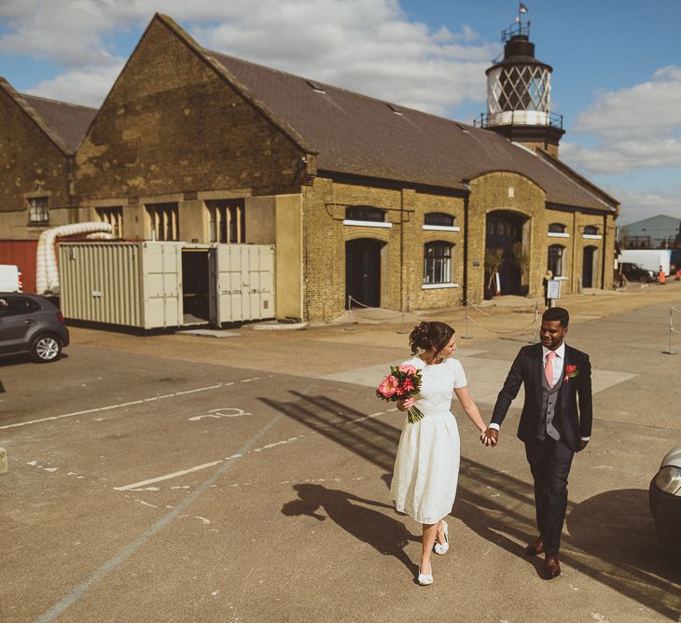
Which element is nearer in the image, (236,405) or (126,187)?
(236,405)

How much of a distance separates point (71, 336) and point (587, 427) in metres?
17.2

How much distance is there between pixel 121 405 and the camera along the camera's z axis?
979 centimetres

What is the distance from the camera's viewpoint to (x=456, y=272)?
91.4ft

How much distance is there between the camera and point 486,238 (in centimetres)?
3086

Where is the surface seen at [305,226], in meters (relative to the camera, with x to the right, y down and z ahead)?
(-1.15, -2.82, 20.77)

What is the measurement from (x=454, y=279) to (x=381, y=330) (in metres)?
8.92

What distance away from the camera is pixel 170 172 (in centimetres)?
2486

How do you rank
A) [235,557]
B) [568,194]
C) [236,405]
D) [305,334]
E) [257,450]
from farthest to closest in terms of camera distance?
[568,194], [305,334], [236,405], [257,450], [235,557]

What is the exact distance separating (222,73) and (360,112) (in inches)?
320

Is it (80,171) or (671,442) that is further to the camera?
(80,171)

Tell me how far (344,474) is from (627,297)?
3252 centimetres

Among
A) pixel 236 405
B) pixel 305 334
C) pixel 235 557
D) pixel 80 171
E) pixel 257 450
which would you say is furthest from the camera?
pixel 80 171

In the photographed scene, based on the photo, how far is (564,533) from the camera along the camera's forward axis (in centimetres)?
530

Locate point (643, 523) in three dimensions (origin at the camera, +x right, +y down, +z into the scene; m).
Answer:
(2.64, 1.85, 5.48)

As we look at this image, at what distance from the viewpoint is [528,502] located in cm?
601

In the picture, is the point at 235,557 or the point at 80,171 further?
the point at 80,171

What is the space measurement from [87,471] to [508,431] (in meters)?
5.29

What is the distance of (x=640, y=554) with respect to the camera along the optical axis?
16.1 feet

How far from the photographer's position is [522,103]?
42812mm

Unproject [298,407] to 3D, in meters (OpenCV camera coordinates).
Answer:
(-0.64, 1.48, 9.73)

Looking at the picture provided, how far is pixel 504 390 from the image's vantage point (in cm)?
488

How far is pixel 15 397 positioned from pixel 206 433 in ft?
13.6
